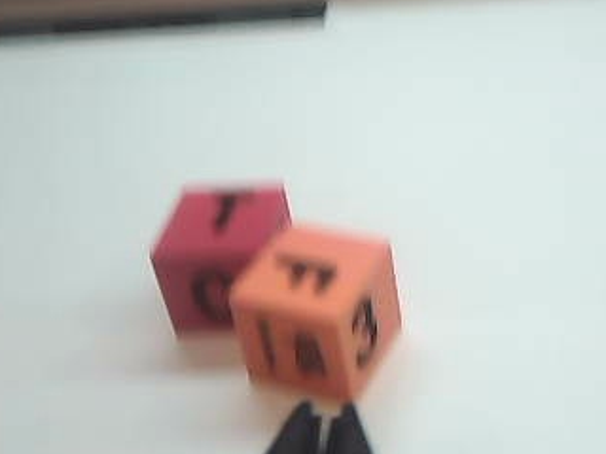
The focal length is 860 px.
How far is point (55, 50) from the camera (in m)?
0.708
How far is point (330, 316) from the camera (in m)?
0.332
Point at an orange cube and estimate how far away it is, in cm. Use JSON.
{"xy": [320, 311], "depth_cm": 33.5}
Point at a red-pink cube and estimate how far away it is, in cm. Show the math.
Pixel: (216, 256)
Edge pixels: (172, 324), (249, 185)
Size in pixels = sqrt((249 - 172)^2 + (324 - 185)^2) = 159 px
True size: about 7.2 cm
Distance = focal length * true size / size in pixels = 860 * 7.2 / 159 = 38.9 cm
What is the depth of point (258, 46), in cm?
67.1
